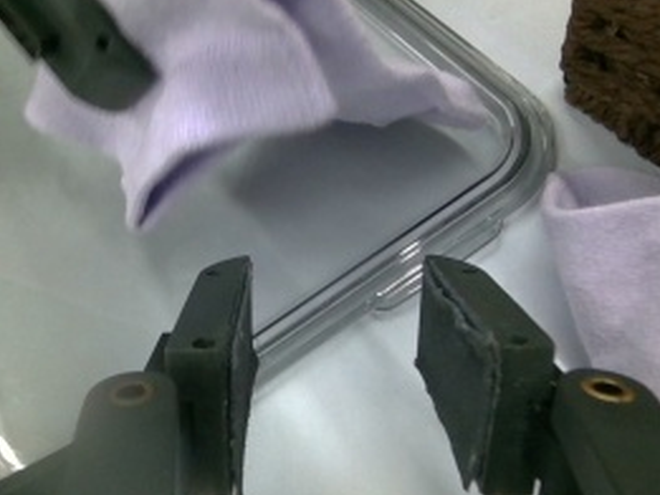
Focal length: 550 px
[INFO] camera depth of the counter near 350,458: 14 cm
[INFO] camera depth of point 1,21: 11 cm
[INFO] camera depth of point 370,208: 17 cm
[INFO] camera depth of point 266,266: 17 cm
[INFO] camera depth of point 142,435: 6 cm
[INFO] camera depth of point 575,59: 16 cm
